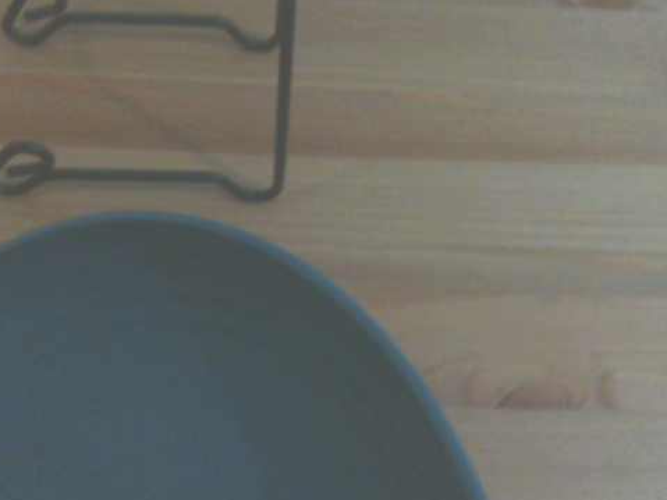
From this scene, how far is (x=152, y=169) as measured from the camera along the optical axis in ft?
1.155

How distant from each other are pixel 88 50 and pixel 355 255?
0.488 feet

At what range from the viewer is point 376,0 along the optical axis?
0.395 metres

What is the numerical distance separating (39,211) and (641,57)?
27.5 centimetres

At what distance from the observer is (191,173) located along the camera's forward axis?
0.349m

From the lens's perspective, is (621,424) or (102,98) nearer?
(621,424)

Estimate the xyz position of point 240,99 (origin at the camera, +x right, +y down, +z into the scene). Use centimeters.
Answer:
(-4.1, -6.5, 36.8)

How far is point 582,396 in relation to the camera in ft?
1.076

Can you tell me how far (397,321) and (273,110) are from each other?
108mm

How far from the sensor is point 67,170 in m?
0.344

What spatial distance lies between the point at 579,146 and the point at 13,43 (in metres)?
0.251

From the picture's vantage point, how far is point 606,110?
38.1 cm

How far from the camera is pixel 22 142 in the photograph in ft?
1.141

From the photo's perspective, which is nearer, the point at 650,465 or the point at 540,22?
the point at 650,465

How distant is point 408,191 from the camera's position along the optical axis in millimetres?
357

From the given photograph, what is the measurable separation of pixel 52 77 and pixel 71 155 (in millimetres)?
39

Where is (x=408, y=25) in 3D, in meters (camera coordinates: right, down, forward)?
(0.034, -0.103, 0.391)

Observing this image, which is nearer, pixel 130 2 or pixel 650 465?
pixel 650 465

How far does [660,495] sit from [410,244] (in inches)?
5.30

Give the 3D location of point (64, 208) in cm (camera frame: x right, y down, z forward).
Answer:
(-10.8, -1.7, 34.1)

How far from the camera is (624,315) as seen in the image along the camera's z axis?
34.3 centimetres
